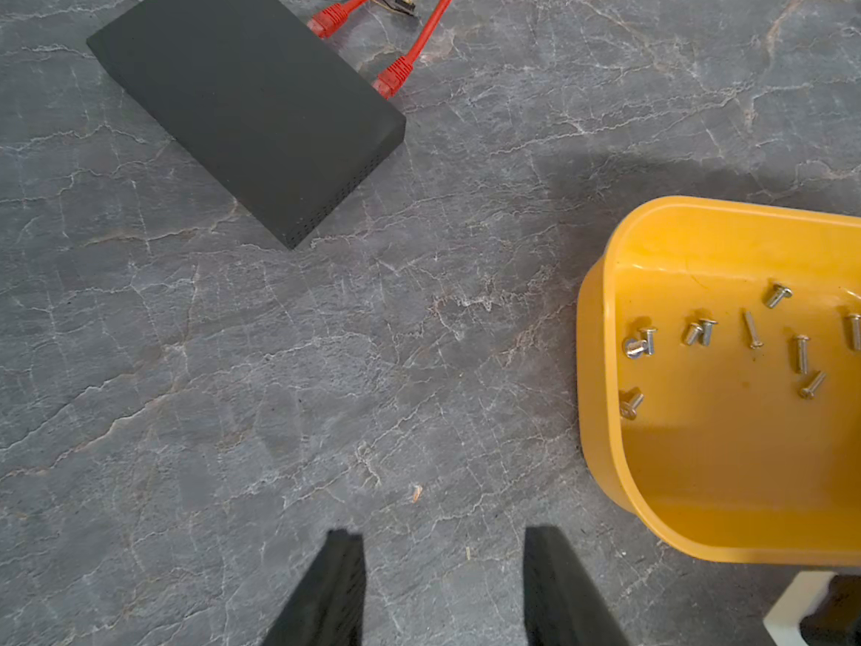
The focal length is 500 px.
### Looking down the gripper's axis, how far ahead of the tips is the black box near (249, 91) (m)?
~0.238 metres

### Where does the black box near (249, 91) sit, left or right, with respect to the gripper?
left

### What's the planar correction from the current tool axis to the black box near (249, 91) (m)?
left: 0.107 metres / up: 0.050 metres

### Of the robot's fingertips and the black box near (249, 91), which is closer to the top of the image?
the black box near (249, 91)

